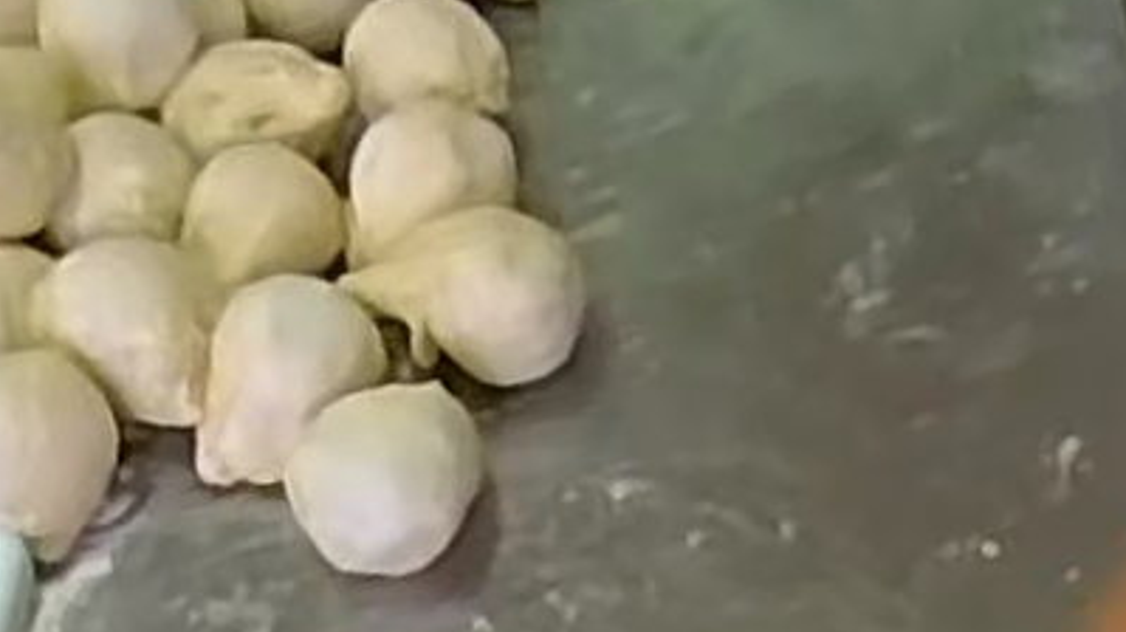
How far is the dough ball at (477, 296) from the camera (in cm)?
49.4
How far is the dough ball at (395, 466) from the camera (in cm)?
46.7
